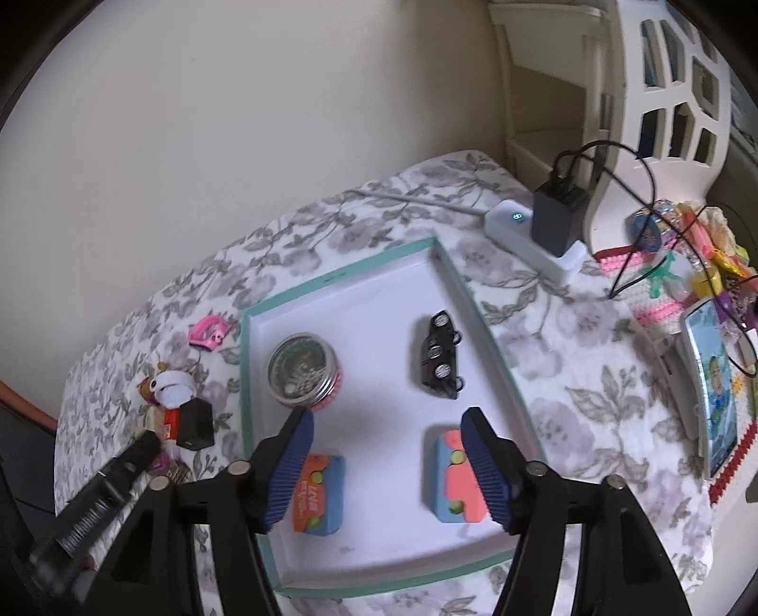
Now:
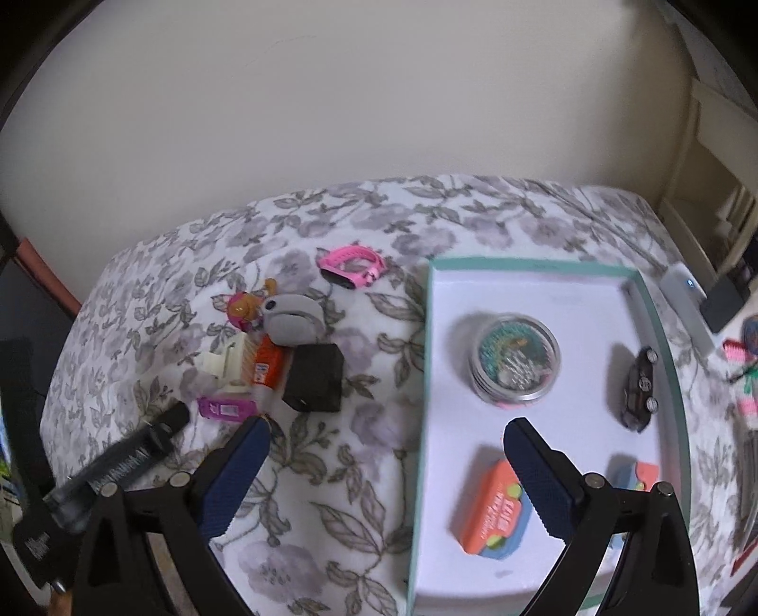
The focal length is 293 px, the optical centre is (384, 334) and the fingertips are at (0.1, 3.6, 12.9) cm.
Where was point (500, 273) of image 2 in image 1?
[301, 298]
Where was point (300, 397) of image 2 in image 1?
[185, 441]
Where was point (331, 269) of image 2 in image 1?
[194, 342]
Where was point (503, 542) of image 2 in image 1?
[320, 520]
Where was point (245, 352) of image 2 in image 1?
[158, 420]
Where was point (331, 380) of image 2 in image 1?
[200, 424]
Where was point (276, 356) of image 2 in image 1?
[174, 416]
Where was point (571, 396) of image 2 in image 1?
[370, 384]
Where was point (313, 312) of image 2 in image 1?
[179, 380]
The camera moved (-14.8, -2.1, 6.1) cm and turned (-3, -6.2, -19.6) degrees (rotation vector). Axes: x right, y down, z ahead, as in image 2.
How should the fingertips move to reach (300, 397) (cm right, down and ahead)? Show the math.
In image 1: (185, 441)
Lens distortion: too large to triangulate
Estimated depth ≈ 21.3 cm
Right of the camera ≈ -6.4 cm
Down from the camera ≈ 4.8 cm
Offset = (right, down, depth) - fingertips = (-6.4, 4.8, 21.3) - (0.1, 3.6, 12.9) = (-6.5, 1.2, 8.4) cm
Between the fingers? no
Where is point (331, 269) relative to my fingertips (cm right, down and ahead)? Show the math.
In image 1: (194, 342)
Lens distortion: too large to triangulate
Estimated depth ≈ 29.0 cm
Right of the camera ≈ -5.4 cm
Down from the camera ≈ -6.5 cm
Offset = (right, down, depth) - fingertips = (-5.4, -6.5, 29.0) - (0.1, 3.6, 12.9) = (-5.5, -10.1, 16.1) cm
Between the fingers? no
